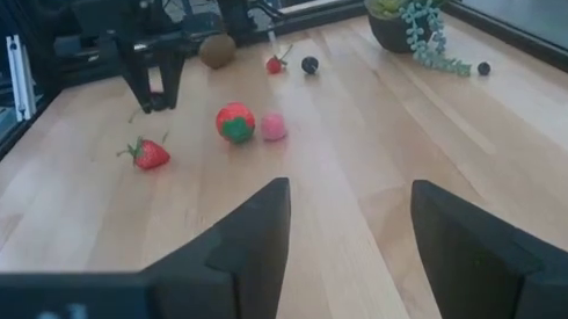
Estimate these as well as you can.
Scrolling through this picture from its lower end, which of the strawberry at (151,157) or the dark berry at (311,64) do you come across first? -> the strawberry
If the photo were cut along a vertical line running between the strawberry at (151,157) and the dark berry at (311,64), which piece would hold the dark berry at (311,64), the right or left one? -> right
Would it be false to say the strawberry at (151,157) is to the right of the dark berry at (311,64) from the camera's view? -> yes
